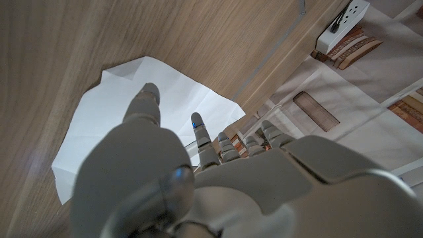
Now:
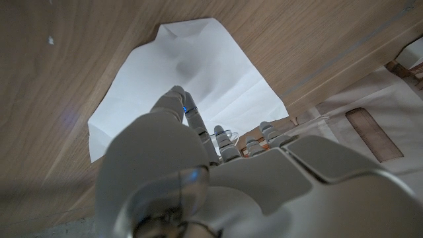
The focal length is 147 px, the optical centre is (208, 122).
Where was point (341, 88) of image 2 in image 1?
[284, 79]
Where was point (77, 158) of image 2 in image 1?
[40, 207]
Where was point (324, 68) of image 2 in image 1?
[261, 67]
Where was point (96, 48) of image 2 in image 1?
[36, 96]
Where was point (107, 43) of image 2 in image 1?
[46, 90]
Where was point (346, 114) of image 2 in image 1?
[293, 99]
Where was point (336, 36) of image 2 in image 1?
[256, 42]
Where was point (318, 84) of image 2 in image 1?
[262, 81]
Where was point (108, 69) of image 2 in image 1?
[53, 111]
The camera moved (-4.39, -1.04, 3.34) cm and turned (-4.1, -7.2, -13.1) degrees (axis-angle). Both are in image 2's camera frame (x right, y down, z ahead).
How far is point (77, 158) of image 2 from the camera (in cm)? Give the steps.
Same point in image 1: (40, 207)
Lens distortion: small, but non-square pixels can throw off triangulation
Depth ≈ 28.9 cm
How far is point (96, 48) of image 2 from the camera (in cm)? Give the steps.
Same point in image 1: (36, 96)
Lens distortion: small, but non-square pixels can throw off triangulation
Depth ≈ 14.5 cm
